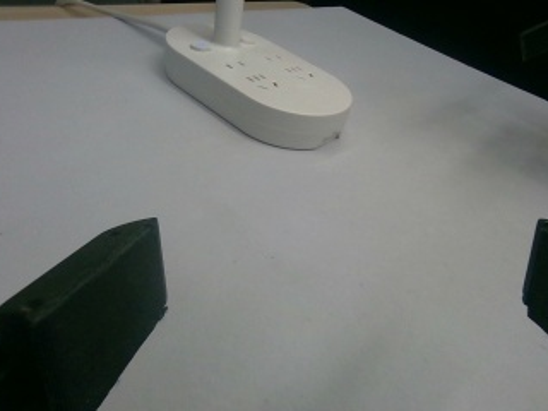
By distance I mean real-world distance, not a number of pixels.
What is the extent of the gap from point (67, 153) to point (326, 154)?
169mm

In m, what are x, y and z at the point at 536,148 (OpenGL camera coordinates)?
(0.275, 0.060, -0.362)

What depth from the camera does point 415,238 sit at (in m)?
0.225

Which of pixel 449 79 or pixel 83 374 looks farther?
pixel 449 79

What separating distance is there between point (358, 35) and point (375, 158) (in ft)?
1.105

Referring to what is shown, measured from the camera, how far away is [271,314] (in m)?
0.171

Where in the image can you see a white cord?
[108, 11]

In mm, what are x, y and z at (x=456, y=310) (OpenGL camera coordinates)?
(97, -56, -188)

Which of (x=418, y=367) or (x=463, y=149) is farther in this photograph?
(x=463, y=149)

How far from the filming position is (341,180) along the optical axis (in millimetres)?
258

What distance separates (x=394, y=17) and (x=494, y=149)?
1.395 feet

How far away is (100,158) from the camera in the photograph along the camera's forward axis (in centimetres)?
23.3

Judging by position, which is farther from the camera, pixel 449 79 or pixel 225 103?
pixel 449 79

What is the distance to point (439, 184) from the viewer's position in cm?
27.7

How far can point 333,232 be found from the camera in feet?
0.715

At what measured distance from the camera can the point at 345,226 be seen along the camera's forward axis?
0.223 metres

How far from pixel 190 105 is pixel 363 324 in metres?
0.214

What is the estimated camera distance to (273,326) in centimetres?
16.7
